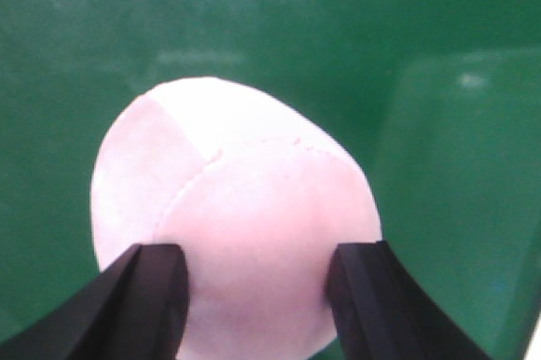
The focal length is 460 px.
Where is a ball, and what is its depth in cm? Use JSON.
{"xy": [210, 168], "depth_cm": 11.2}
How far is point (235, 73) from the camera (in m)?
0.186
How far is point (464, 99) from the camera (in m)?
0.196
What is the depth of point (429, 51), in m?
0.192
